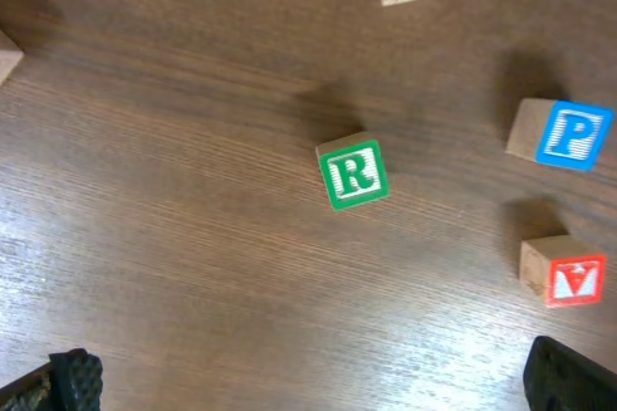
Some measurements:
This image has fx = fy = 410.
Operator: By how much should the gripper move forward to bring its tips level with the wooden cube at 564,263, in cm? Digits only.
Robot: 12.0
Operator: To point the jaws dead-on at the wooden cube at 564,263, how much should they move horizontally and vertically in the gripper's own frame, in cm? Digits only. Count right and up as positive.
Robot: [+14.5, -4.3]
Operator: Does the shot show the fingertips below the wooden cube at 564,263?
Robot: yes
